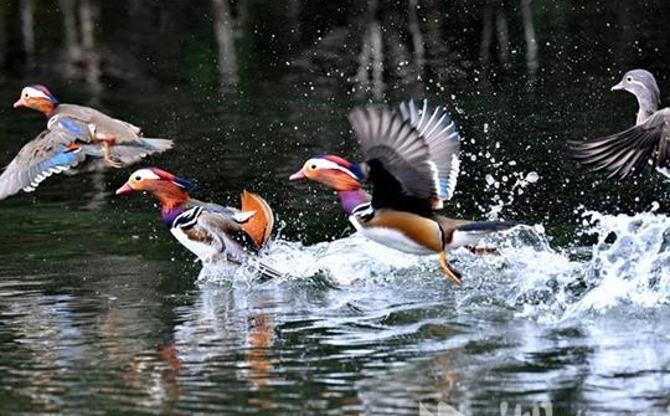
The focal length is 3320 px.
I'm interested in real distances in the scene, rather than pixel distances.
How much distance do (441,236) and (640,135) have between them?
5.29 ft

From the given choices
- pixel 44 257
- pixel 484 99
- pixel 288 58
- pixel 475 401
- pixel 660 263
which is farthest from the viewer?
pixel 288 58

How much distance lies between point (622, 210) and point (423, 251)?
5.59m

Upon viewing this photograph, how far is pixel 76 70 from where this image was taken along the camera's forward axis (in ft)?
134

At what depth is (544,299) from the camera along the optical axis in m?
17.7

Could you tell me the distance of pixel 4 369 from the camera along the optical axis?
15963 millimetres

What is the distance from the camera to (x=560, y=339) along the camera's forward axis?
640 inches

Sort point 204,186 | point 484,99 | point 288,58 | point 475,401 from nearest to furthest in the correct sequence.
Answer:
point 475,401
point 204,186
point 484,99
point 288,58

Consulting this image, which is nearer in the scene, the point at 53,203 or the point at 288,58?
the point at 53,203

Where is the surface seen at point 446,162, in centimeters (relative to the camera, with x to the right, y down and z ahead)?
(59, -24, 1771)

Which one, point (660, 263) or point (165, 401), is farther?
point (660, 263)

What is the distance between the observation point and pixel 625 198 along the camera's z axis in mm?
24052

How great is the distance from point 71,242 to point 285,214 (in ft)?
6.09

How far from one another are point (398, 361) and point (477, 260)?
406 cm

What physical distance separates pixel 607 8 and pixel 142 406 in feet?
102

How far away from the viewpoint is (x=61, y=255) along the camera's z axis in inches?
859

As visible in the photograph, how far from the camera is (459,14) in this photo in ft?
150

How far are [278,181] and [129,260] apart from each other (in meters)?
4.85

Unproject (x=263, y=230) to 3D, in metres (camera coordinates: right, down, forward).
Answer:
(-0.43, 0.14, 20.20)

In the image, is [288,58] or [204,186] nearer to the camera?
[204,186]

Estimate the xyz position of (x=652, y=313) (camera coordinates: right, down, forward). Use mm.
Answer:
(1630, 542, 17064)

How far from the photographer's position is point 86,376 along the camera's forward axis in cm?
1554

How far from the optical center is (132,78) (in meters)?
38.4
